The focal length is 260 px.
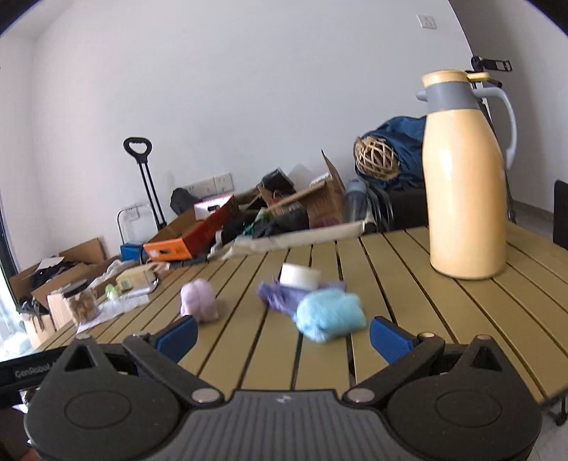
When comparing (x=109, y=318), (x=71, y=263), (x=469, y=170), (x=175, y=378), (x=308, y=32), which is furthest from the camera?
(x=71, y=263)

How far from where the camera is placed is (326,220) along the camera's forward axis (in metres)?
0.809

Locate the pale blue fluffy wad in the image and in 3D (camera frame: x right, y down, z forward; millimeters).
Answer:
(330,314), at (53, 69, 301)

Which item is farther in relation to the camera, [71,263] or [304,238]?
[71,263]

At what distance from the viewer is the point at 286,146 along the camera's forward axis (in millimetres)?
1129

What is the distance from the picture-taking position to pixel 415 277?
39.1 centimetres

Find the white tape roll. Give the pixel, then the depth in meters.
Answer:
(300,276), 0.388 meters

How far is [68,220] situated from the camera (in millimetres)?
1380

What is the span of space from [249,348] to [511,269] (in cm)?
42.5

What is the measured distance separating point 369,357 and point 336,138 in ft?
3.439

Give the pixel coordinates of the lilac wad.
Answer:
[199, 300]

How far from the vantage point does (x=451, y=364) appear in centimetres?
7.6

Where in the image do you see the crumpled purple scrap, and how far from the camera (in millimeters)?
(280, 296), 399 millimeters

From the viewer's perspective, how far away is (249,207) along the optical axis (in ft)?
3.573

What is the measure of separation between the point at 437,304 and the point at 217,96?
1254 mm

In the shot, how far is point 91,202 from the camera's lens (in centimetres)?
133.1

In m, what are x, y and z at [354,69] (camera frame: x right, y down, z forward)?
(0.314, -0.855, 0.961)

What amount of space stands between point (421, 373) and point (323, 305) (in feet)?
0.808

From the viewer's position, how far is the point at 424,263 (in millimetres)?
427

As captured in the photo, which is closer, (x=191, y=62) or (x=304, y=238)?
(x=304, y=238)

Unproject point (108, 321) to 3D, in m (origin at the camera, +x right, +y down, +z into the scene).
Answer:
(-0.405, 0.152, 0.491)
